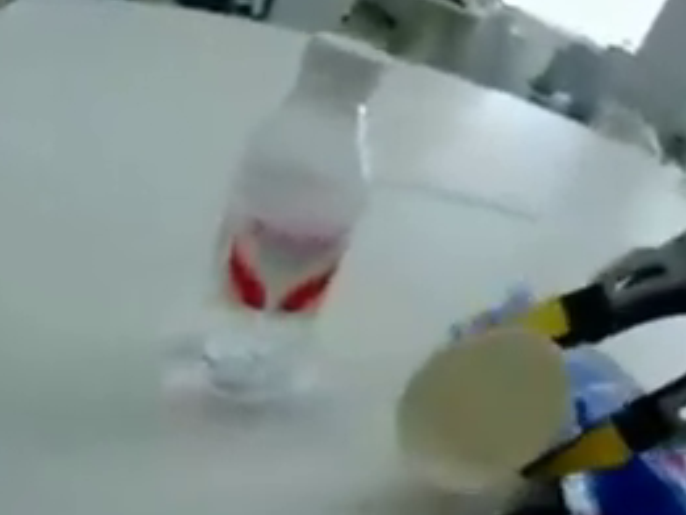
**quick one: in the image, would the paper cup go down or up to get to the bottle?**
up

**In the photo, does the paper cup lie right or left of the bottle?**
right

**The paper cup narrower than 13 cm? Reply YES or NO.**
YES

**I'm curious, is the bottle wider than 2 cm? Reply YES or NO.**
YES

